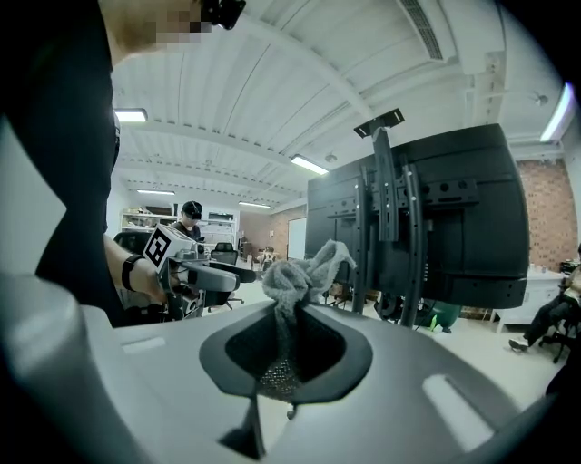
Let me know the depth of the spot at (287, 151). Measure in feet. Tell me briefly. Somewhere near 8.0 ft.
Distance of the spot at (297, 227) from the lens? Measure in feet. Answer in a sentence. I'd say 10.1 ft.
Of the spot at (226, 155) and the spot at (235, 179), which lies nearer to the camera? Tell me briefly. Closer: the spot at (226, 155)
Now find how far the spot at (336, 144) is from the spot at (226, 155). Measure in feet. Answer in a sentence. It comes to 7.1 ft.
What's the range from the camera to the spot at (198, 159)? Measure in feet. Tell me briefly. About 8.3 ft from the camera.
